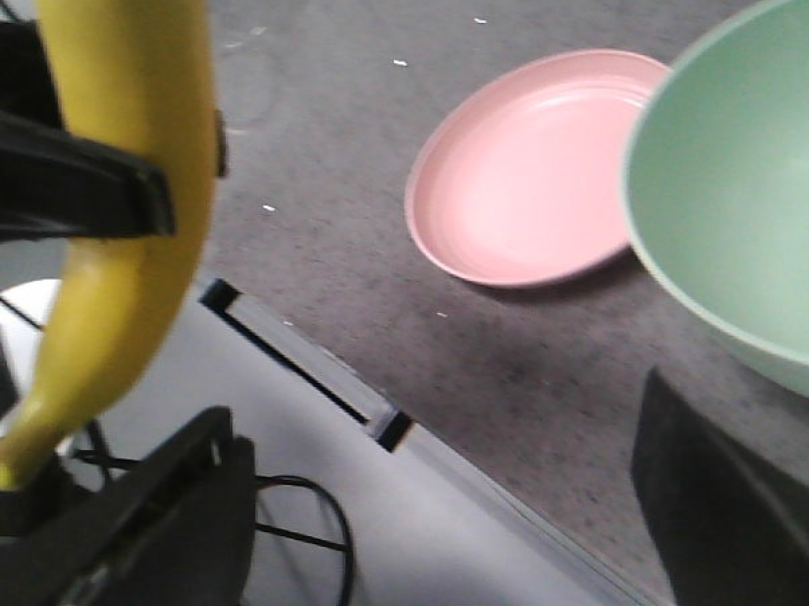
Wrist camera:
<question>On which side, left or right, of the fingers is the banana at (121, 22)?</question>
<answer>Left.</answer>
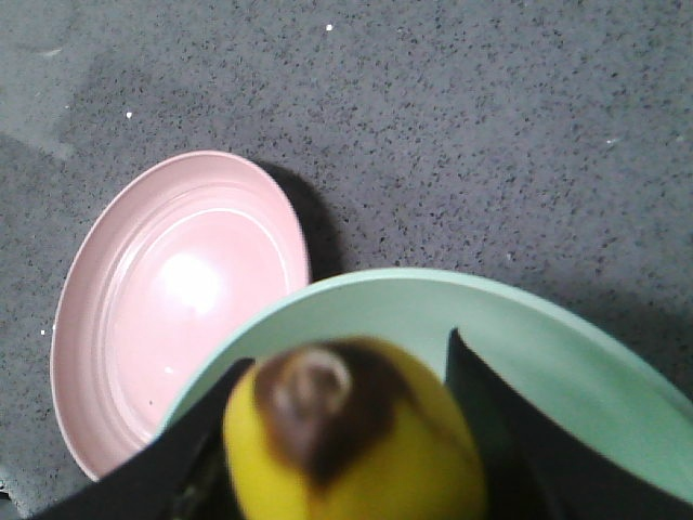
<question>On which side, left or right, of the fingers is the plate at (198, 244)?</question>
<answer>Left.</answer>
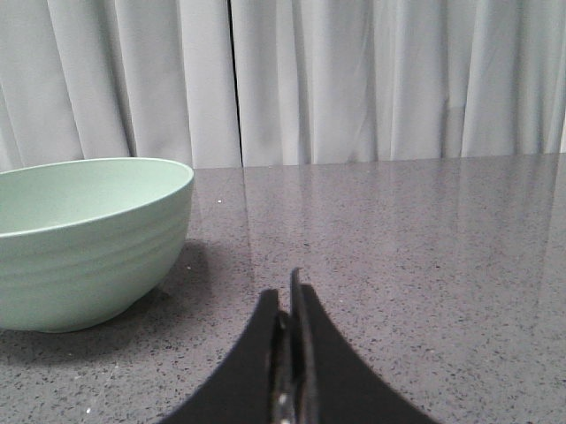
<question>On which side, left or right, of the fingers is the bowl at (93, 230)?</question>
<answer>Left.</answer>
